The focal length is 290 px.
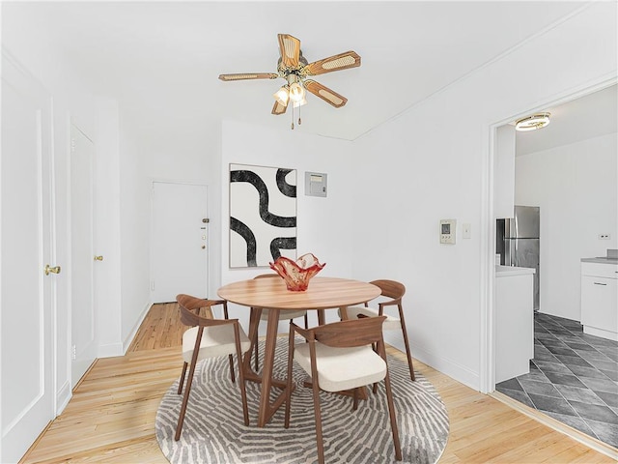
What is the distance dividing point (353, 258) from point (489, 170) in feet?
6.72

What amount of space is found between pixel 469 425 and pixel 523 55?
7.94ft

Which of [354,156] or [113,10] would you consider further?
[354,156]

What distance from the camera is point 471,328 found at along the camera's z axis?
2314 millimetres

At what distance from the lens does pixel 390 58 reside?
213cm

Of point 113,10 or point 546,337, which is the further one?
point 546,337

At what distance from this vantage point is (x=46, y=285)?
1778mm

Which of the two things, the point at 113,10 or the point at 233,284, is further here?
the point at 233,284

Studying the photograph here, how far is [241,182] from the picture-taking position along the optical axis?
3328mm

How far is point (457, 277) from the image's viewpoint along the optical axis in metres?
2.45

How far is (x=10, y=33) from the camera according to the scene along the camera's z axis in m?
1.47

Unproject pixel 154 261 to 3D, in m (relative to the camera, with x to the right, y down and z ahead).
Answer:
(-2.51, 0.48, 4.73)

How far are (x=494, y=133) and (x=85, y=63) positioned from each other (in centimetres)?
314

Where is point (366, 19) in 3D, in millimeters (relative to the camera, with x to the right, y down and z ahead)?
(340, -1255, 1732)

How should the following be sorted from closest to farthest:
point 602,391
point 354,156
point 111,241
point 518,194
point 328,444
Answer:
point 328,444
point 602,391
point 111,241
point 354,156
point 518,194

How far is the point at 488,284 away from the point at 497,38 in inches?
66.4

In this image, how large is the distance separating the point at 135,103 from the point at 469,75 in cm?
306

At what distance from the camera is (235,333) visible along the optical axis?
6.01 feet

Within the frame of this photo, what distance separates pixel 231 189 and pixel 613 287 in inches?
176

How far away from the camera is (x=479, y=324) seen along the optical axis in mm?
2244

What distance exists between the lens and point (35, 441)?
165 centimetres

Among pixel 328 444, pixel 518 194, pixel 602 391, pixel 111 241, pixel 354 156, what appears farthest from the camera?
pixel 518 194

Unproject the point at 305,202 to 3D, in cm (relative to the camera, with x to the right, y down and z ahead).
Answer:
(-4, -37, 369)
